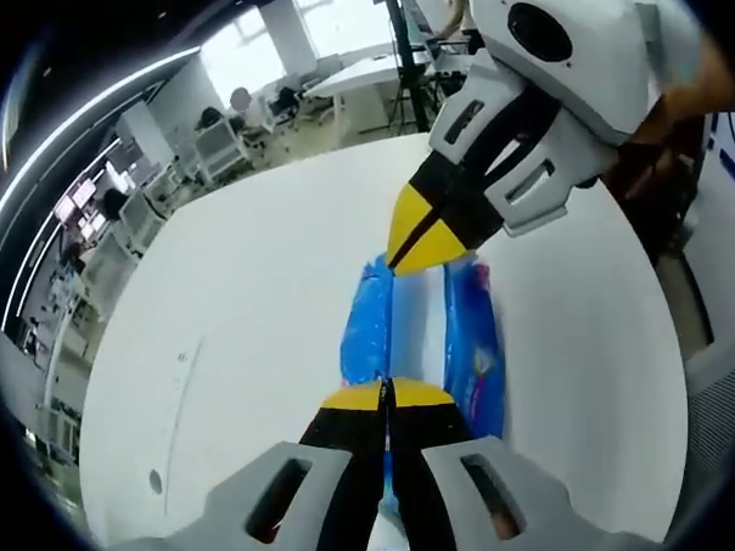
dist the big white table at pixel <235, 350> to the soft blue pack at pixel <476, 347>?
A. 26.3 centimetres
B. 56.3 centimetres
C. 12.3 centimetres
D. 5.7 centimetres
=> A
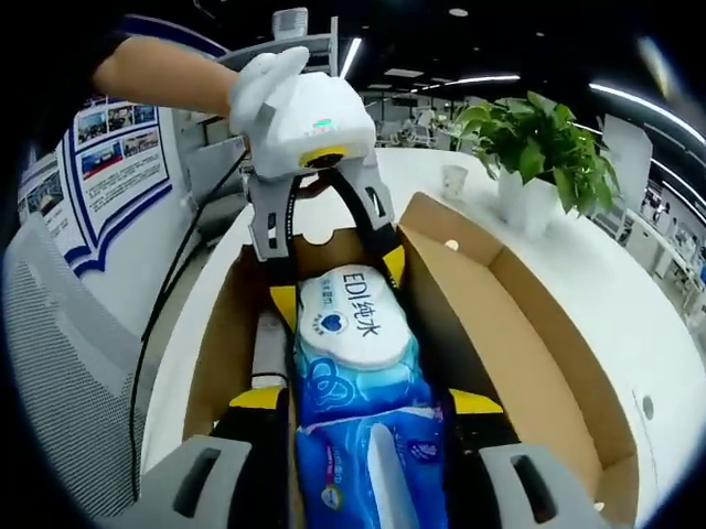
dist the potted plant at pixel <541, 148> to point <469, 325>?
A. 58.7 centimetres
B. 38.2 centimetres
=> B
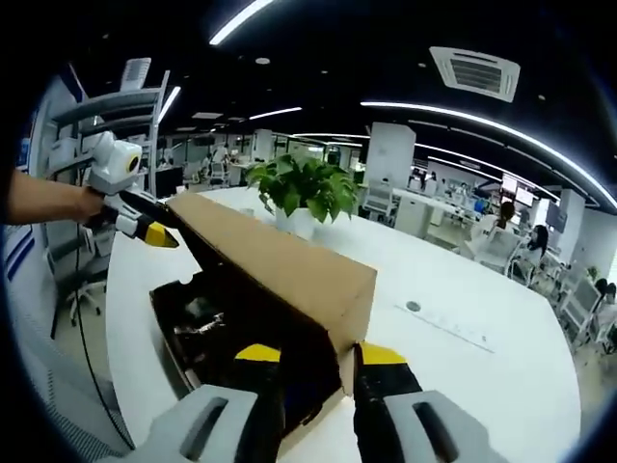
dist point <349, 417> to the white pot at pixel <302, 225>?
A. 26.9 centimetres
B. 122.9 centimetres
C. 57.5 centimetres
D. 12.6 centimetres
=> C
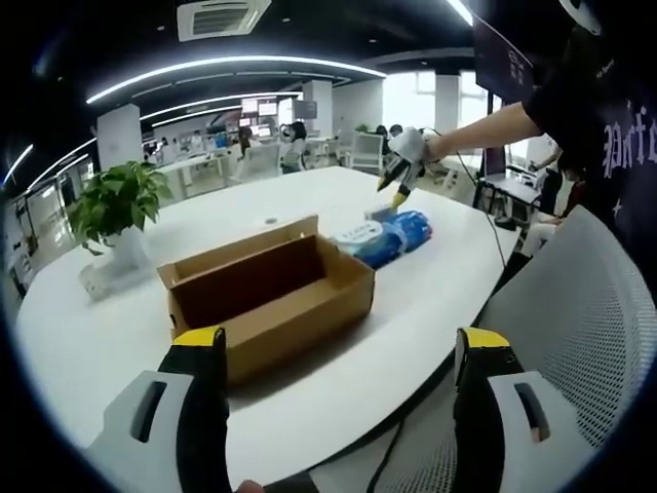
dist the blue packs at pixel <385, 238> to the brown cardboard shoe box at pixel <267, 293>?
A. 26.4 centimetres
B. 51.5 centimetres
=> A
